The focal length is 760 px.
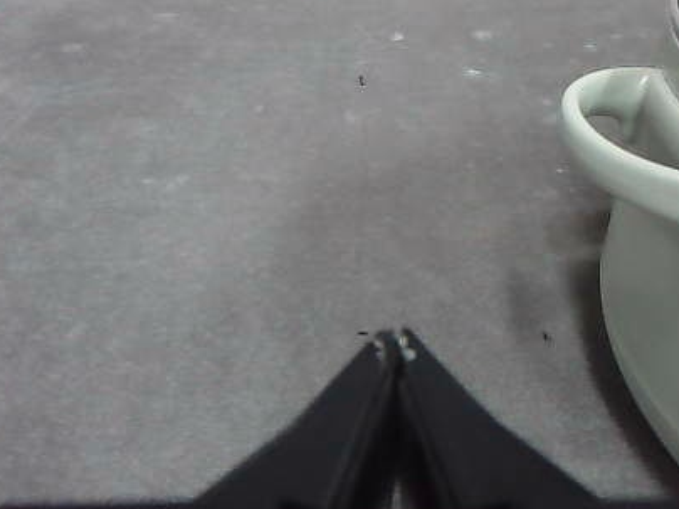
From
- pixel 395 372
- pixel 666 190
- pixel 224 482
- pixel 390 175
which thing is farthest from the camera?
pixel 390 175

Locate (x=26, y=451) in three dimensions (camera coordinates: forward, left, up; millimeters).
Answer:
(272, 105, -66)

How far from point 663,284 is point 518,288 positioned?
112 millimetres

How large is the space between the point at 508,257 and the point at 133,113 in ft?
0.840

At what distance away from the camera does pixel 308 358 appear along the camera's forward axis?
300 millimetres

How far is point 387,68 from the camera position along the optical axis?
520mm

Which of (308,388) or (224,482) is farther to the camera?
(308,388)

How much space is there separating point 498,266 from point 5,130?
0.994 feet

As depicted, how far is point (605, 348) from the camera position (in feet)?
0.975

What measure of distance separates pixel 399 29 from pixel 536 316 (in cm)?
33.5

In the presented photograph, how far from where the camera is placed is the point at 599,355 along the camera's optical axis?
0.968 ft

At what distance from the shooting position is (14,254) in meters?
0.361

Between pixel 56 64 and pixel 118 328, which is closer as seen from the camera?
pixel 118 328

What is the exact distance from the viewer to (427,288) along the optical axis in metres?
0.331

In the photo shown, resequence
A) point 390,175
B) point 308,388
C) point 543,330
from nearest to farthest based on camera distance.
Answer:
1. point 308,388
2. point 543,330
3. point 390,175

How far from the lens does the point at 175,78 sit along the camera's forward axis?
20.24 inches

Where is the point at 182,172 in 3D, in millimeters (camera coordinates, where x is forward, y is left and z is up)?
(415, 84, 45)

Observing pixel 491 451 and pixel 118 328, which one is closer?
pixel 491 451

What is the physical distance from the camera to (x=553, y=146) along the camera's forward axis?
0.423 metres

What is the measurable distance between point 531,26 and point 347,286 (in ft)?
1.119

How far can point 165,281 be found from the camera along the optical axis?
1.122 feet

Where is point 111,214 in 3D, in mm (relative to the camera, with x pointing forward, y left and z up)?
(385, 112, 20)

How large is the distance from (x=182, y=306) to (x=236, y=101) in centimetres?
19.7
